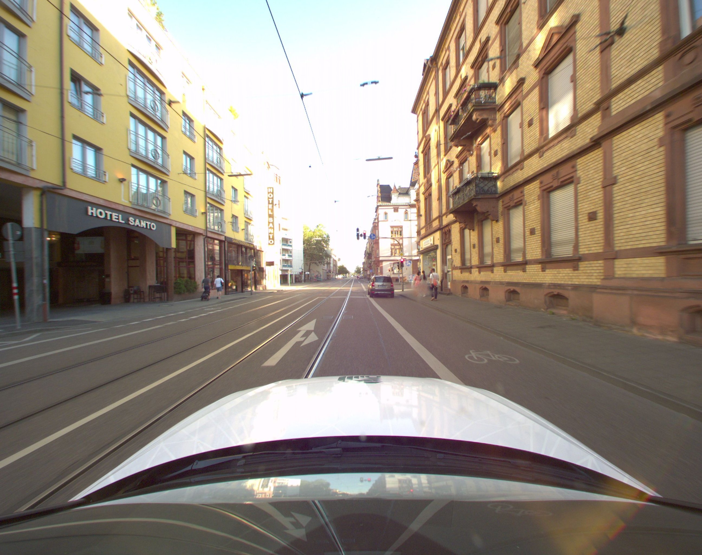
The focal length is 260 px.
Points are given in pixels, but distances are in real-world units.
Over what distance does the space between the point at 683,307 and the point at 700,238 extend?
1267mm

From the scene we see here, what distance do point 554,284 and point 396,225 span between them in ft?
169

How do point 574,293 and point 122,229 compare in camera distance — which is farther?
point 122,229

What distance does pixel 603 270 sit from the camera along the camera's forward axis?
20.9 ft

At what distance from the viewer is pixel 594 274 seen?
6.79 meters

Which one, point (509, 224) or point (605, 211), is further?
point (509, 224)

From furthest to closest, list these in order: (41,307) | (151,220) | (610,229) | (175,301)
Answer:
(175,301) > (151,220) > (41,307) > (610,229)

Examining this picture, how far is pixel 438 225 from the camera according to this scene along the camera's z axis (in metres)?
18.7

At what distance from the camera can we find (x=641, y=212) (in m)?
5.50

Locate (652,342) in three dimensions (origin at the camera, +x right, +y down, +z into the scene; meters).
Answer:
(5.56, 1.24, 4.93)

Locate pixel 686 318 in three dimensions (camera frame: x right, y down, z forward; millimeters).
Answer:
(6031, 769, 4798)

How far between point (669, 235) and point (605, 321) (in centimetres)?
214

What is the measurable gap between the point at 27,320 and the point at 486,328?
48.3 feet

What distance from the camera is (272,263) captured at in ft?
113

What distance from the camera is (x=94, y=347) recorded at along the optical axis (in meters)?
5.49

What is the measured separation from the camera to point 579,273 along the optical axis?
7.24 metres

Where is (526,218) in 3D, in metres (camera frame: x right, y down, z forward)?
(6.12, -2.04, 9.43)

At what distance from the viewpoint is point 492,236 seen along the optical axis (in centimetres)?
1177

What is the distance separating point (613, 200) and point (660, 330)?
117 inches

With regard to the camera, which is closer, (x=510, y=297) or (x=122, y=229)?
(x=510, y=297)

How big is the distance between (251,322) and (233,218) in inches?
826

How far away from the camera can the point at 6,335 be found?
684cm

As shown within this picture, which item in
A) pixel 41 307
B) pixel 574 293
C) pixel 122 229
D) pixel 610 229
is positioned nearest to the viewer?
pixel 610 229
